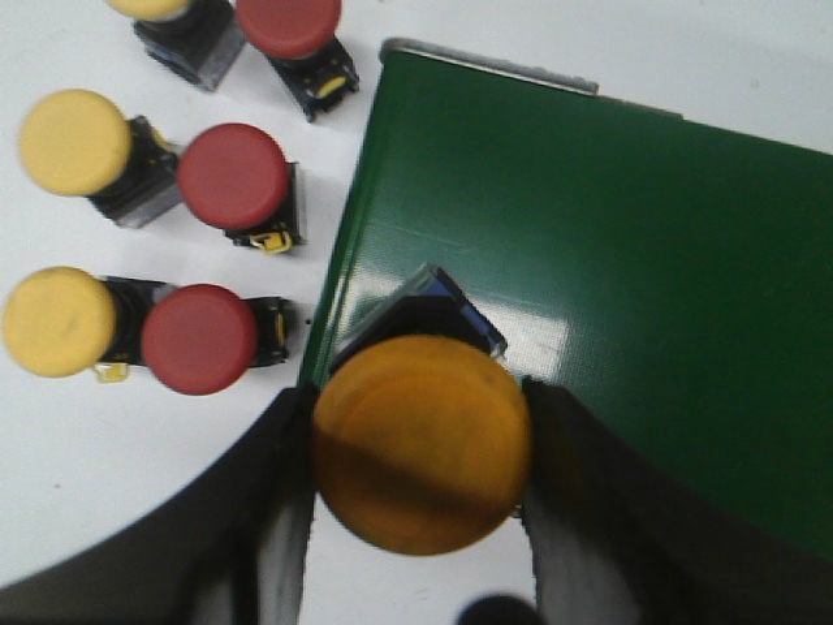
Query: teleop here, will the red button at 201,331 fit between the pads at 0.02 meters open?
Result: No
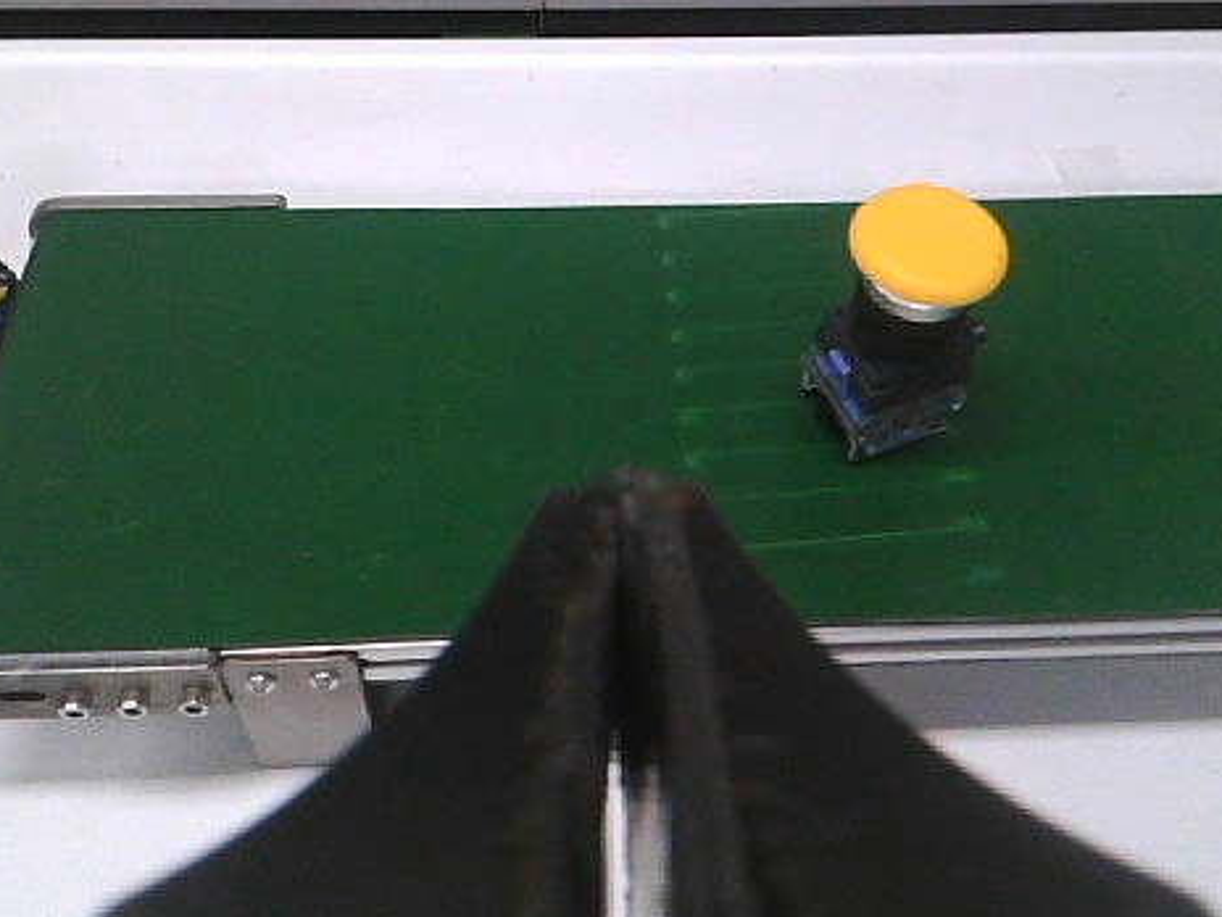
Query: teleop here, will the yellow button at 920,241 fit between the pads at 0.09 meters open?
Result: Yes
